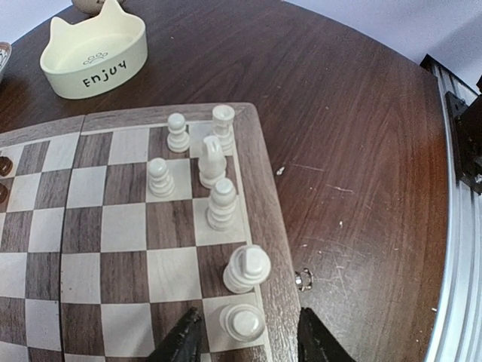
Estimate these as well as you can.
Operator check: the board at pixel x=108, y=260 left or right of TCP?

Left.

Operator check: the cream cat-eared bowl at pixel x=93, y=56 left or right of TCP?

Left.

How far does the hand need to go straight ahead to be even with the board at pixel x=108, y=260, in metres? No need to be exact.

0.04 metres.

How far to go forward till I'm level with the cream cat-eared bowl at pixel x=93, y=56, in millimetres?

216 millimetres.

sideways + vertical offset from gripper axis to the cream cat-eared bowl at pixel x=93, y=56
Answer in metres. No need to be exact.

Left 0.19 metres, up 0.13 metres.

